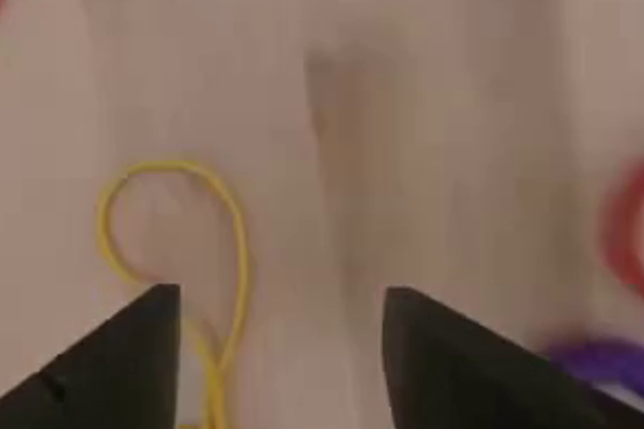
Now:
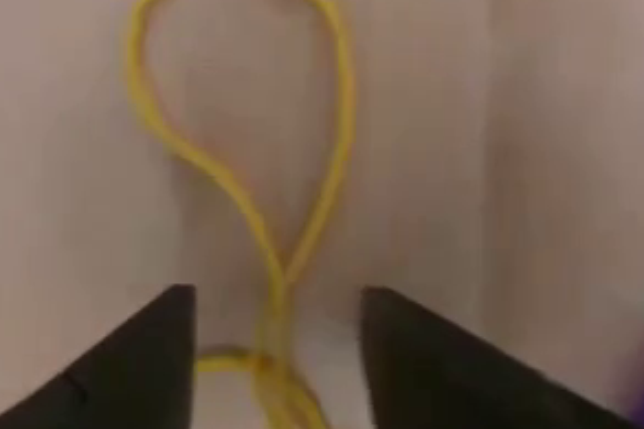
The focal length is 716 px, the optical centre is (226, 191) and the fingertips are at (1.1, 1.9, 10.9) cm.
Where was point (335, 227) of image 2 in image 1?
[246, 333]
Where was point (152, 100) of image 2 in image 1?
[114, 252]
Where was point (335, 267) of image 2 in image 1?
[250, 359]
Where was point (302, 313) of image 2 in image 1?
[234, 395]
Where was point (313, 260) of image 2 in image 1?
[236, 355]
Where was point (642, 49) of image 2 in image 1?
[420, 196]
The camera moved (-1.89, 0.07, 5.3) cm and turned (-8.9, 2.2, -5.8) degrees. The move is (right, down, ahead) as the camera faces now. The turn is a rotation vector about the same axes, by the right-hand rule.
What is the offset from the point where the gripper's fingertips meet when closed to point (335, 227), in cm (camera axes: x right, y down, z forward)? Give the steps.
In image 1: (246, 333)
Lens distortion: small
Without the rotation = (246, 333) rotated by (8.9, -2.2, 5.8) degrees = (210, 220)
Disparity in x = 210 - 335 = -125 px
Pixels from centre = 210 - 226 = -16 px
Depth = (focal length * move right - pixels from centre * move ahead) / disparity = (716 * (-1.89) - (-16) * 5.3) / (-125) = (-1353.24 - (-84.8)) / (-125) = -1268.44 / (-125) = 10.1 cm
Right of the camera = (x - centre x) * depth / focal length = (335 - 226) * 10.1 / 716 = 1.5 cm
Down from the camera = (y - centre y) * depth / focal length = (227 - 191) * 10.1 / 716 = 0.5 cm
From the fingertips = (right, down, depth) - fingertips = (1.5, 0.5, 10.1) - (1.1, 1.9, 10.9) = (0.4, -1.4, -0.8) cm
Would closing now pinch that exact spot? maybe
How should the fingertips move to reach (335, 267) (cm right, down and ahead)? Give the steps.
In image 1: (250, 359)
Lens distortion: small
Without the rotation = (250, 359) rotated by (8.9, -2.2, 5.8) degrees = (211, 245)
Disparity in x = 211 - 335 = -124 px
Pixels from centre = 211 - 226 = -15 px
Depth = (focal length * move right - pixels from centre * move ahead) / disparity = (716 * (-1.89) - (-15) * 5.3) / (-124) = (-1353.24 - (-79.5)) / (-124) = -1273.74 / (-124) = 10.3 cm
Right of the camera = (x - centre x) * depth / focal length = (335 - 226) * 10.3 / 716 = 1.6 cm
Down from the camera = (y - centre y) * depth / focal length = (267 - 191) * 10.3 / 716 = 1.1 cm
From the fingertips = (right, down, depth) - fingertips = (1.6, 1.1, 10.3) - (1.1, 1.9, 10.9) = (0.5, -0.8, -0.6) cm
Would closing now pinch that exact spot? yes
